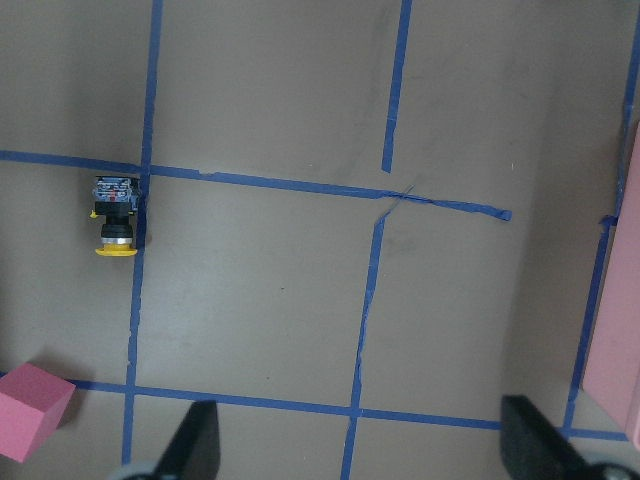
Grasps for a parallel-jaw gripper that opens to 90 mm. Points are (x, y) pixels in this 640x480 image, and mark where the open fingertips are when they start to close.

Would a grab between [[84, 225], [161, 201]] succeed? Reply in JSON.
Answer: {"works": true}

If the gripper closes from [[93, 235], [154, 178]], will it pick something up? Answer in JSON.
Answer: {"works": true}

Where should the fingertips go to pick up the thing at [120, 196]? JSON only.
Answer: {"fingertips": [[89, 213], [150, 215]]}

